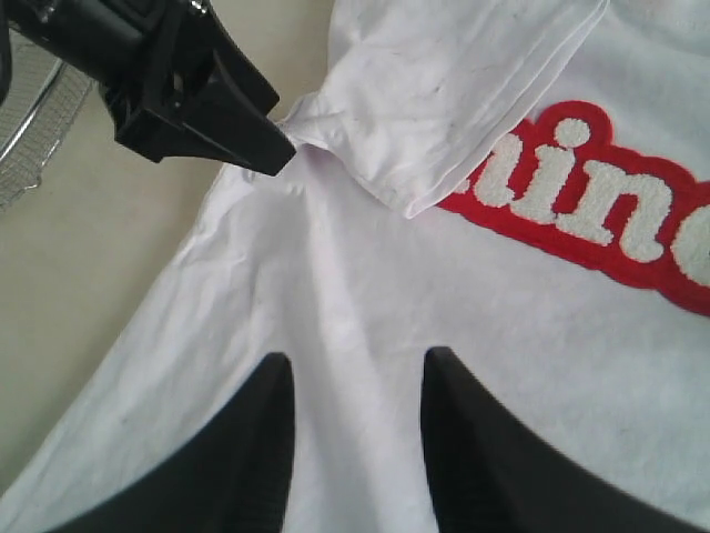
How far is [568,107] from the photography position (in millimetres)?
309

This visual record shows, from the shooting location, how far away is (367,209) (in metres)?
0.328

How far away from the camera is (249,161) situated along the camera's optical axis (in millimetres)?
236

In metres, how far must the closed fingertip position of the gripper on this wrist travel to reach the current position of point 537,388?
0.171

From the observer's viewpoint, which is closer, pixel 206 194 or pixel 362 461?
pixel 362 461

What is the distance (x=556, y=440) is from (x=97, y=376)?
26.9cm

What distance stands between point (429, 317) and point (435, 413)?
193 mm

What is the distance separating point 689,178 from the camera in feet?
0.897

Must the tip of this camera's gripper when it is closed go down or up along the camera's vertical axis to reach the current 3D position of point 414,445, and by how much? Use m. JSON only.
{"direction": "down", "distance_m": 0.067}

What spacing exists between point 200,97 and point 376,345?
15.7 cm

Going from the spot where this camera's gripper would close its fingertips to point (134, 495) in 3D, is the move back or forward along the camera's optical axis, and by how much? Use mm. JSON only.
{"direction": "back", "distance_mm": 53}

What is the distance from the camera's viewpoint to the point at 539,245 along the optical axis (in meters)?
0.286

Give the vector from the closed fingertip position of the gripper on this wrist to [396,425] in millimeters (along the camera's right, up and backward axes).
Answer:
(21, -59, -156)

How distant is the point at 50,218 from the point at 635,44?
0.414m

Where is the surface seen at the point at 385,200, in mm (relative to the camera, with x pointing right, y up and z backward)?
(20, 24, -323)

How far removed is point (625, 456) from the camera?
0.241 meters

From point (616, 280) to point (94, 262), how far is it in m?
0.333

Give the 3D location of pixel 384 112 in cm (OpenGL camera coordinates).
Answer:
(2.0, 8.1, -34.4)

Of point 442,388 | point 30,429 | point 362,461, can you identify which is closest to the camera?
point 442,388

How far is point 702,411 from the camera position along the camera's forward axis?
0.238 m

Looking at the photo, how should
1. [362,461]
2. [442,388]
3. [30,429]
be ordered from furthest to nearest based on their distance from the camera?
[30,429], [362,461], [442,388]

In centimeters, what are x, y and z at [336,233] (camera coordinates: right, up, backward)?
(-0.9, 0.4, -32.7)

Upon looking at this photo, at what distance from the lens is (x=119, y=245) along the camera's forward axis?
0.387m

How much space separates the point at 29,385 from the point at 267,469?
1.139 ft

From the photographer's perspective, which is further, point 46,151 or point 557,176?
point 46,151

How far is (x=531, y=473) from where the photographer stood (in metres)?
0.072

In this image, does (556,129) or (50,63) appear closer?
(556,129)
